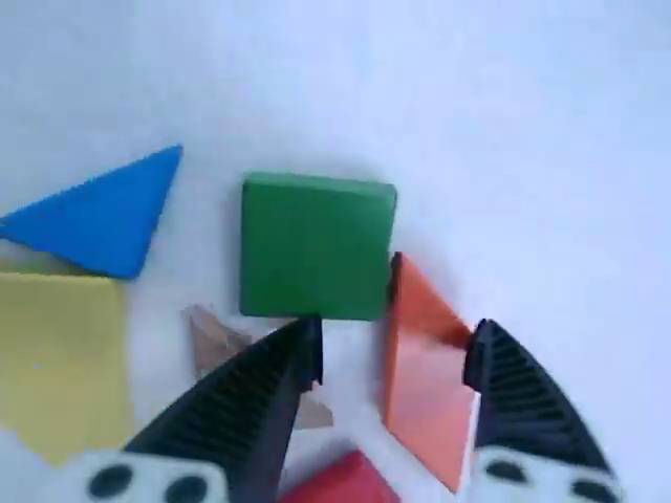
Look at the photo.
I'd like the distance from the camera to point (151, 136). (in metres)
I'd say 0.102 metres.

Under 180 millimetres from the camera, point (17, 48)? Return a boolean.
True

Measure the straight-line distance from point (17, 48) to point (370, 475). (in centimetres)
Around 12.9 centimetres.

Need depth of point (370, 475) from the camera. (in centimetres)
12.8 centimetres from the camera.

